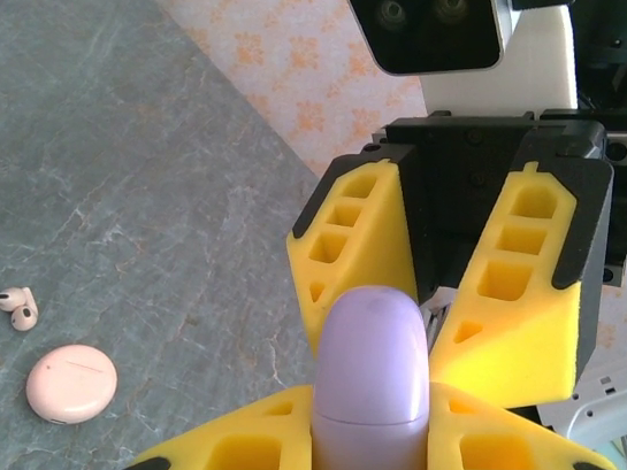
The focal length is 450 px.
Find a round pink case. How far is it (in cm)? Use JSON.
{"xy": [73, 382], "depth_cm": 27.9}
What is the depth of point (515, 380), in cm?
10.2
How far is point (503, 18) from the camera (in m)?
0.123
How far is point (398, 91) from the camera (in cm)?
66.9
